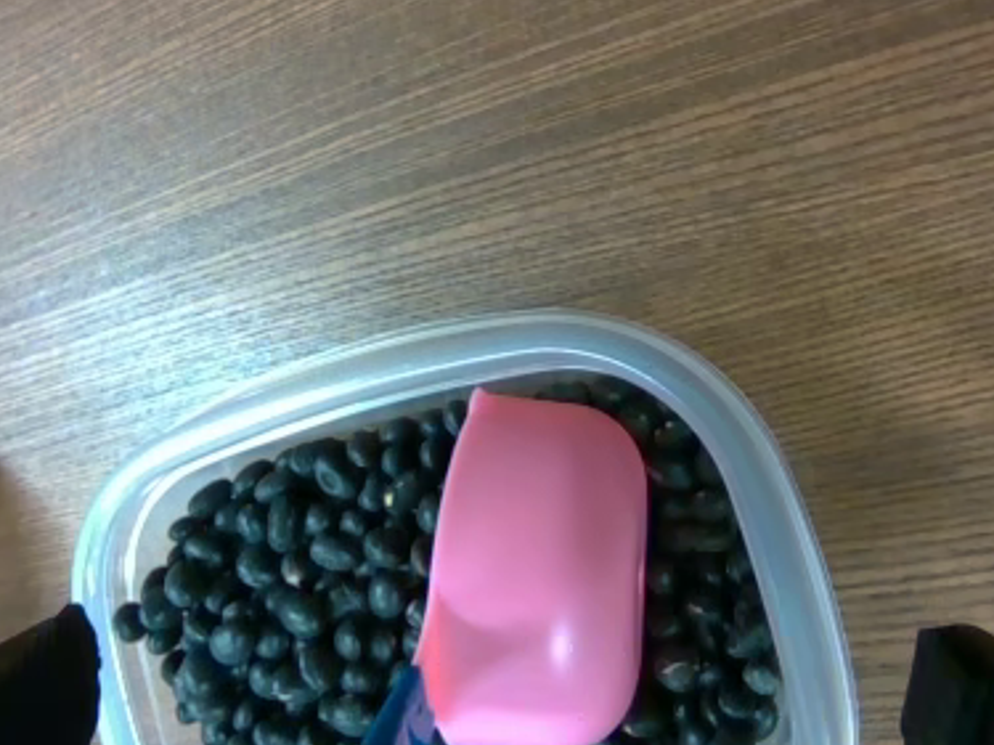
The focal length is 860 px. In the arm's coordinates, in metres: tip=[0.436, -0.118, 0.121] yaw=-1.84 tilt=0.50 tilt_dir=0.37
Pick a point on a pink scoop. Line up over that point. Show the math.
Pink scoop: at (534, 613)
Going straight down, the gripper lands at: (644, 512)
Gap right in the image ~ -0.016 m
Gap up in the image ~ -0.016 m
Image right, in the arm's axes = (cos(yaw), sin(yaw)) = (cos(-1.84), sin(-1.84)) = (-0.266, -0.964)
Image up, in the arm's axes = (-sin(yaw), cos(yaw)) = (0.964, -0.266)
Move = gap right * image right + gap up * image up = -0.016 * (-0.266, -0.964) + (-0.016) * (0.964, -0.266) = (-0.011, 0.020) m
Goal = tip + move = (0.436, -0.118) + (-0.011, 0.020) = (0.425, -0.098) m
Length of the move = sqrt((-0.011)**2 + 0.020**2) = 0.023 m
Lined up to begin with (within 0.02 m)? 0.023 >= 0.02, so no
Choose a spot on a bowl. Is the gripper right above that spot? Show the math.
Bowl: at (375, 380)
Going straight down, the gripper lands at: (644, 512)
Gap right in the image ~ -0.053 m
Gap up in the image ~ 0.025 m
Image right, in the arm's axes = (cos(yaw), sin(yaw)) = (cos(-1.84), sin(-1.84)) = (-0.266, -0.964)
Image up, in the arm's axes = (-sin(yaw), cos(yaw)) = (0.964, -0.266)
Move = gap right * image right + gap up * image up = -0.053 * (-0.266, -0.964) + 0.025 * (0.964, -0.266) = (0.038, 0.044) m
Goal = tip + move = (0.436, -0.118) + (0.038, 0.044) = (0.474, -0.074) m
Length of the move = sqrt(0.038**2 + 0.044**2) = 0.058 m
Lined up (within 0.02 m)? 0.058 >= 0.02, so no
